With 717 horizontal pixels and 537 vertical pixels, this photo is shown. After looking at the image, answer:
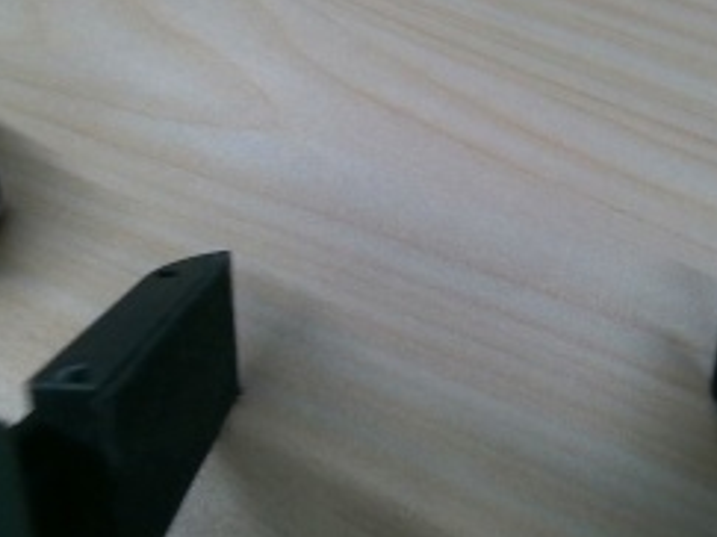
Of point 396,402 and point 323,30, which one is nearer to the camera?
point 396,402

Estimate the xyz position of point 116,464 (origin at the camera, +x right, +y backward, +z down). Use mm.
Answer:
(-22, -63, 18)

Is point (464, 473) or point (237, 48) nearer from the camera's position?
point (464, 473)

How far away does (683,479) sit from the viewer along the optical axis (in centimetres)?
9.6

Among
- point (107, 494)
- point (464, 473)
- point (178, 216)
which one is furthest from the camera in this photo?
point (178, 216)

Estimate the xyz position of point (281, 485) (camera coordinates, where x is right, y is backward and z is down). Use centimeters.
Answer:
(-1.1, -10.0, 3.3)

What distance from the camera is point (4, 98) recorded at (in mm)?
134

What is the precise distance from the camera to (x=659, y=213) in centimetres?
11.3

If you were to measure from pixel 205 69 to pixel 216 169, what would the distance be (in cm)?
2.5

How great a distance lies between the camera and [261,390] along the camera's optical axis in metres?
0.106

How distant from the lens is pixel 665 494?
0.095 meters

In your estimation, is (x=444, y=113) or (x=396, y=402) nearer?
(x=396, y=402)

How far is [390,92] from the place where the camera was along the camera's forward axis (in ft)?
0.421

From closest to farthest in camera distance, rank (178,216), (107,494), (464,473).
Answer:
(107,494), (464,473), (178,216)

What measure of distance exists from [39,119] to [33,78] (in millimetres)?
11

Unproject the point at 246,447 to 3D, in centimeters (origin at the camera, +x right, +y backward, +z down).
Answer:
(-1.7, -10.3, 2.8)

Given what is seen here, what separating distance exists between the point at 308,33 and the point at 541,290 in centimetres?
7.4

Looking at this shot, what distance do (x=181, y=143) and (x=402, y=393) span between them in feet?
0.213

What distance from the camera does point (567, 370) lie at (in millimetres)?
103

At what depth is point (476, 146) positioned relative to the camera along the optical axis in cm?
12.2

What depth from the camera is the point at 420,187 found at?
0.391ft

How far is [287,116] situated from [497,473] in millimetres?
77

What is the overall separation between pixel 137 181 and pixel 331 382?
5.4cm
